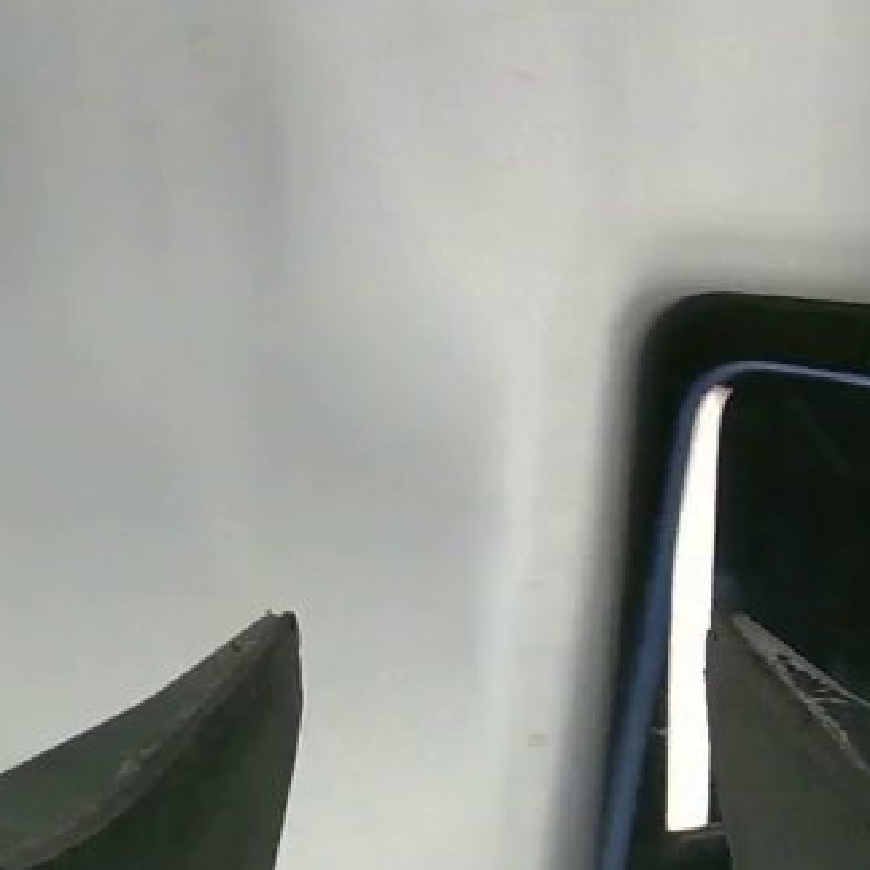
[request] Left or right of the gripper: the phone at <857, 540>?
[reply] Right
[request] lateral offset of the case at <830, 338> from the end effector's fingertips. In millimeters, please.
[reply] Right by 67 millimetres
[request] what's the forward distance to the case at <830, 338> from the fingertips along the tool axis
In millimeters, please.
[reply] 76 millimetres
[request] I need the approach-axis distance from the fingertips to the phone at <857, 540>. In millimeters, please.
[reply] 45 millimetres
